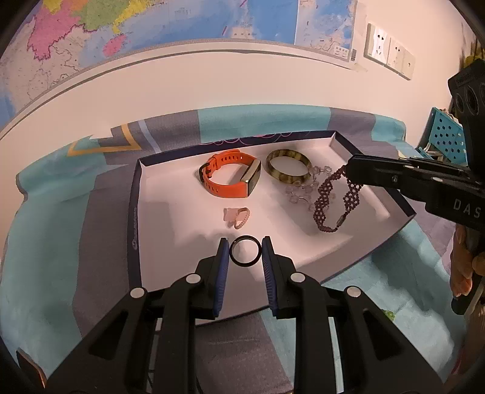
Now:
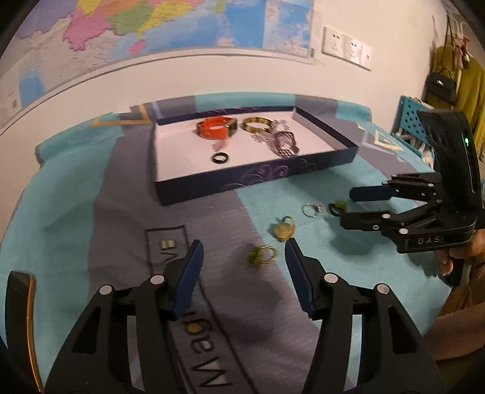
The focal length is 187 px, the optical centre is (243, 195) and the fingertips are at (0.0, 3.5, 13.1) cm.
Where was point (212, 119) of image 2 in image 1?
[223, 154]
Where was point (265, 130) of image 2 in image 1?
[301, 179]
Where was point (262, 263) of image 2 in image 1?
out of view
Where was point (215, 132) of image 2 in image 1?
[228, 189]
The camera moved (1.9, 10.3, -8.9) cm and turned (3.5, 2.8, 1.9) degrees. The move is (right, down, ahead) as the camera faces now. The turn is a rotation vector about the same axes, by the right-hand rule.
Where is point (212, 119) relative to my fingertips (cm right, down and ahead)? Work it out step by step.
Match in image 1: (223, 154)
Lens distortion: too large to triangulate
Estimated depth ≈ 31.2 cm
Right of the camera ≈ -5.6 cm
Down from the camera ≈ -13.6 cm
Offset = (right, down, depth) - fingertips = (-5.6, -13.6, 31.2) - (0.0, 3.5, 13.1) = (-5.6, -17.1, 18.1) cm
Would closing now pinch that exact spot? no
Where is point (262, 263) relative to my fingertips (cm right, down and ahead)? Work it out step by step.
Match in image 1: out of view, so can't triangulate
Estimated depth ≈ 14.4 cm
Right of the camera ≈ 1.5 cm
Down from the camera ≈ 5.5 cm
Offset = (right, down, depth) - fingertips = (1.5, 5.5, 14.4) - (0.0, 3.5, 13.1) = (1.5, 2.0, 1.3) cm
Would closing now pinch that exact spot? no
